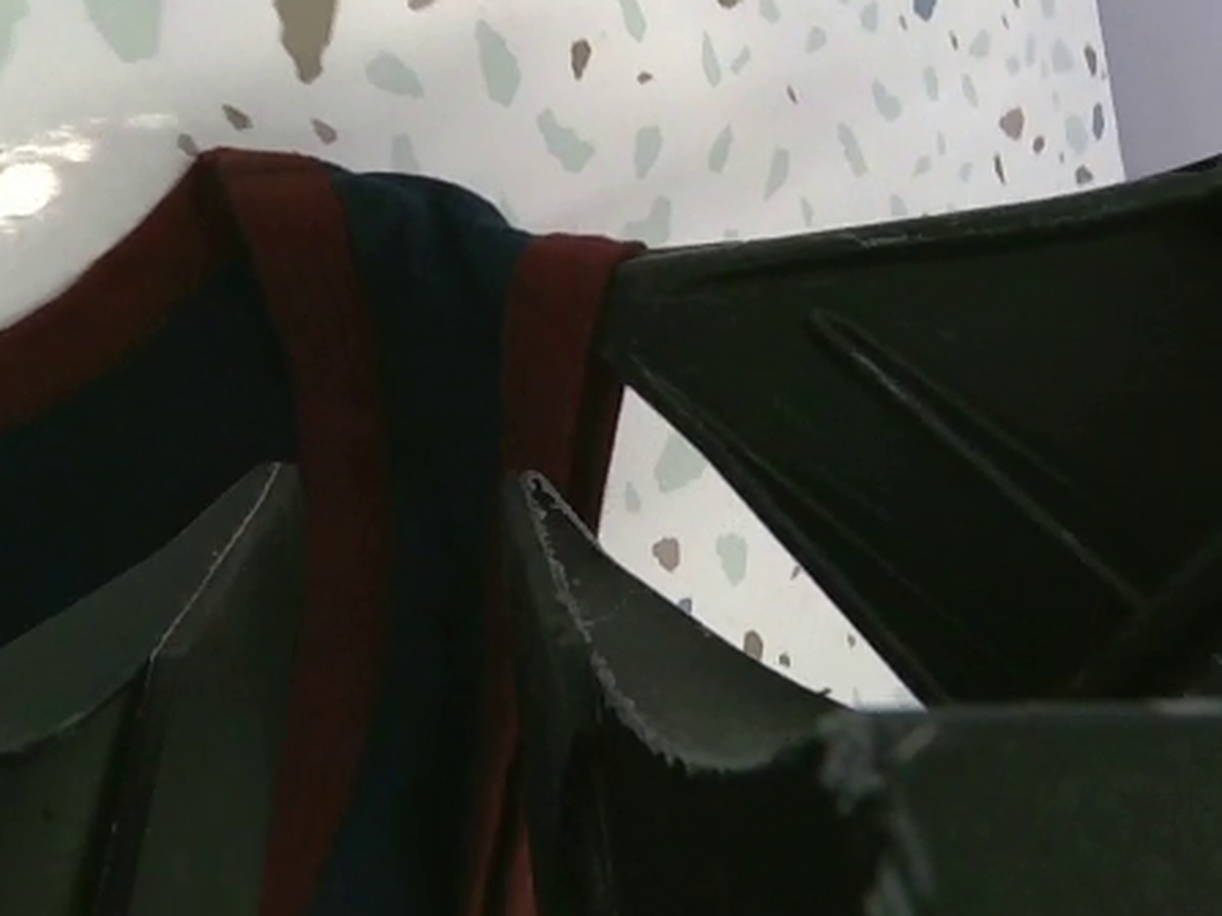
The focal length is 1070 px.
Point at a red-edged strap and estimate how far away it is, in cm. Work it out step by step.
Pixel: (285, 200)
Endpoints: (291, 156), (329, 849)
Apparent span = √((329 − 291)² + (849 − 156)²) = 694 px
Real span ≈ 13.3 cm
Distance = focal length × real span / apparent span = 1070 × 13.3 / 694 = 20.5 cm
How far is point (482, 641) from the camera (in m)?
0.212
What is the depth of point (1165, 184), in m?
0.105
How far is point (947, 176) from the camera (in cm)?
37.4
